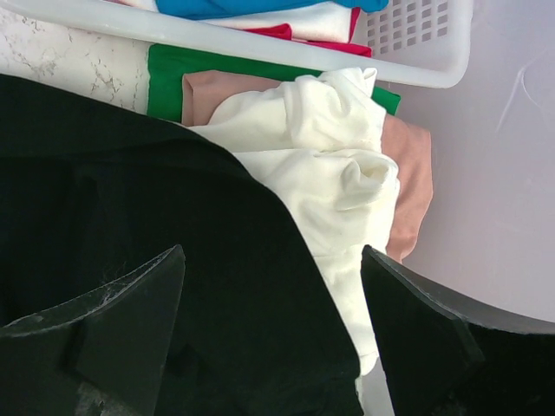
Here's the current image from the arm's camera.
**Question:** How far does the camera sit from the spot at pixel (186, 194)?
**Answer:** approx. 19.0 cm

**Question:** For this image, determine the depth of the spot at pixel (462, 68).
**Answer:** approx. 28.7 cm

**Question:** Under 9 cm from the camera, the spot at pixel (201, 302)? Reply YES or NO.
**Answer:** NO

**Question:** Let me know whether the spot at pixel (365, 196) is farther from the camera than 10 cm. Reply YES or NO.
**Answer:** YES

**Question:** Depth-wise, which is further back, the spot at pixel (535, 229) or the spot at pixel (393, 172)?
**Answer:** the spot at pixel (535, 229)

**Question:** What's the depth of the spot at pixel (263, 142) in this frame?
**Answer:** approx. 21.1 cm

